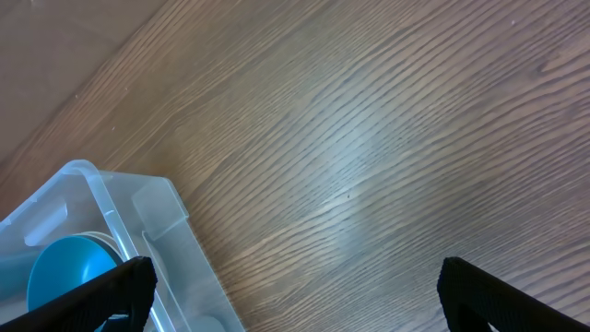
> Compute the up-down displacement of the container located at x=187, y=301 from the gripper's pointing axis in the end effector's frame.
down 0.277 meters
> Does the end effector need a leftward or rightward shift to align with the container?
left
> Depth of the container from the viewer?
around 0.419 meters
